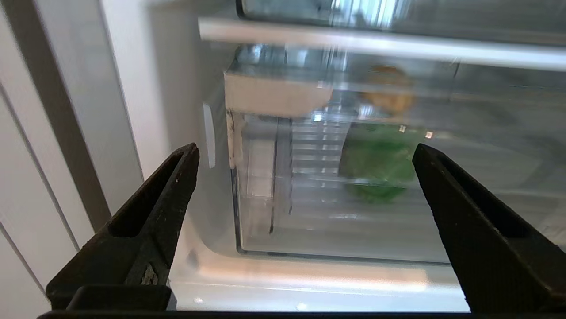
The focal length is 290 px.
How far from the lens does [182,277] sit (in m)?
0.193

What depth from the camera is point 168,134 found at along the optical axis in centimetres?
15.8

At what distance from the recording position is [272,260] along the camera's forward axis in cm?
20.5

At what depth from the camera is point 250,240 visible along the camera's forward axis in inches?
8.62

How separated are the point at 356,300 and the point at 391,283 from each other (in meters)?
0.027

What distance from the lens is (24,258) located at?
0.228 m

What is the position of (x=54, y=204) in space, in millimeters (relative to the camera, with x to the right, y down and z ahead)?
(-160, 31, 196)

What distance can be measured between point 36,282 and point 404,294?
30.5 centimetres

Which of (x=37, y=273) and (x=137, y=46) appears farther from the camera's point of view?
(x=37, y=273)

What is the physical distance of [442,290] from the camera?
200mm

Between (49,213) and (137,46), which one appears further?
(49,213)

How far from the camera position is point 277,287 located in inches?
7.69

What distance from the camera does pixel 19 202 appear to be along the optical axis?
0.195 m

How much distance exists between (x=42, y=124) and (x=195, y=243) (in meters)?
0.122

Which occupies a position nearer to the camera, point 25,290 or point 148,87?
point 148,87

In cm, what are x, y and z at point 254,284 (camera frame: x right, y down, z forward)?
(-2.0, 8.5, 19.4)

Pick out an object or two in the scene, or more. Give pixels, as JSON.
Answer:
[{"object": "green bell pepper", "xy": [378, 166]}, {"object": "tan potato", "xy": [389, 95]}, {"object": "fridge drawer", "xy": [309, 230]}]

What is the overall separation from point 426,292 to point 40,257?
0.983 feet
